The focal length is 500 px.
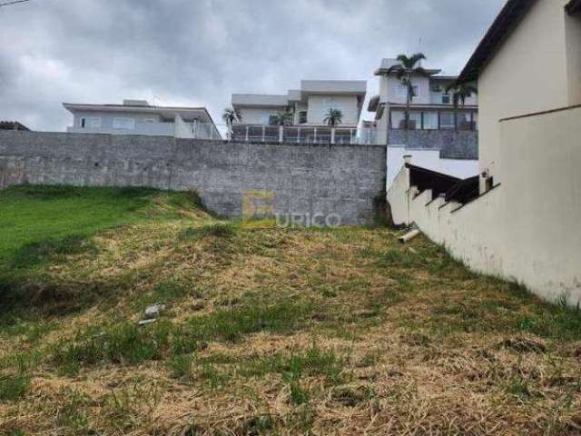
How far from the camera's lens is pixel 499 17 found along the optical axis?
10633 millimetres

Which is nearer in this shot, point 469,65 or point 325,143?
point 469,65

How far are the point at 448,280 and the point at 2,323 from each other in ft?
25.5

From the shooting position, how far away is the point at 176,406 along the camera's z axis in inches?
132

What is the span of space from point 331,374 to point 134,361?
2238mm

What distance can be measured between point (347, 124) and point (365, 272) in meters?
32.4

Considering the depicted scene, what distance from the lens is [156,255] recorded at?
1074cm

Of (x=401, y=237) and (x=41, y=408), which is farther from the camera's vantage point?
(x=401, y=237)

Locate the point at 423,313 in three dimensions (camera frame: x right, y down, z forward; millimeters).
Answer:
(1737, 1251, 6492)

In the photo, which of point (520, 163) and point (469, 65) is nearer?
point (520, 163)

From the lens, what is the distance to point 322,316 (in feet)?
22.1

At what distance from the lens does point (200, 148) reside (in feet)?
72.8

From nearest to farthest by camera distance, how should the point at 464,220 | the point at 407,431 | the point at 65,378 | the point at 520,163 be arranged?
the point at 407,431 < the point at 65,378 < the point at 520,163 < the point at 464,220

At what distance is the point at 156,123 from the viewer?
917 inches

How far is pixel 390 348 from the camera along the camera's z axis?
475 centimetres

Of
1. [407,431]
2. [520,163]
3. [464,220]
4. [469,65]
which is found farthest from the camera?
[469,65]

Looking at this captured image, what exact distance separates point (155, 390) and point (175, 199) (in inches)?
682

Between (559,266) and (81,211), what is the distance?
16.2 metres

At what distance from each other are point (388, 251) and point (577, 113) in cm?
608

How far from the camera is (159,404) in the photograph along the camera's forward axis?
11.2 ft

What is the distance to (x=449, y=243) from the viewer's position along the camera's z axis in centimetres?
1112

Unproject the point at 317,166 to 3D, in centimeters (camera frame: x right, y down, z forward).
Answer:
(116, -223, 2159)

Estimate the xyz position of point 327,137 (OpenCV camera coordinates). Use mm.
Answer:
(1680, -3670, 22703)
